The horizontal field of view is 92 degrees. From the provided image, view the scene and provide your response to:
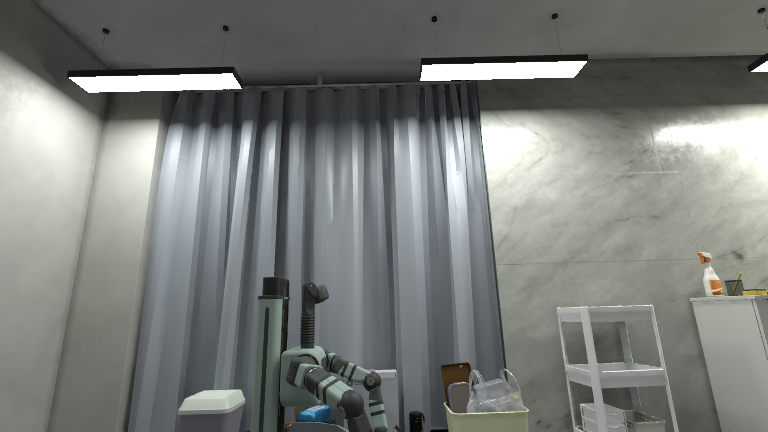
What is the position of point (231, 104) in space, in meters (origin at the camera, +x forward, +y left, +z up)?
(2.779, 1.138, 0.832)

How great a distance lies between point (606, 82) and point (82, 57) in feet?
11.941

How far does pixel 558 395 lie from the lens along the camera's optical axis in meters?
2.191

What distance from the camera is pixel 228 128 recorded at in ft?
8.950

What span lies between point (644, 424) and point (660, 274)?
0.945 meters

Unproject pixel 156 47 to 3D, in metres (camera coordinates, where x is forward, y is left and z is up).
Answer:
(2.532, 1.546, 1.145)

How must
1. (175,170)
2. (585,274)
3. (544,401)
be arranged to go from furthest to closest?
1. (175,170)
2. (585,274)
3. (544,401)

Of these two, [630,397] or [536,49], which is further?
[536,49]

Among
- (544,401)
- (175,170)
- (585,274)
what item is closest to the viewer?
(544,401)

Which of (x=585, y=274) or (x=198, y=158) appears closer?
(x=585, y=274)

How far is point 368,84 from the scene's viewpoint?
282.1 cm

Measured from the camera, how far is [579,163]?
256.1 centimetres

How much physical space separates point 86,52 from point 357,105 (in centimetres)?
185.0

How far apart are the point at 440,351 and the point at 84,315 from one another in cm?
224.0

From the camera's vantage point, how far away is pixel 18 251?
2007mm

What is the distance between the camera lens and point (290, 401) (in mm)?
1549

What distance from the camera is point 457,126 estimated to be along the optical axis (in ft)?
8.918

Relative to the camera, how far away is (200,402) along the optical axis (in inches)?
77.20

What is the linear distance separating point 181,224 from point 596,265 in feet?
9.115

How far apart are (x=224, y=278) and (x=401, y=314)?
1.223 meters

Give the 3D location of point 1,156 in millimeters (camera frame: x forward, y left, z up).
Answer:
(1930, 1982, 308)

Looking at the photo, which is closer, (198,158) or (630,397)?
(630,397)

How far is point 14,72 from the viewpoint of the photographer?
2.011 metres
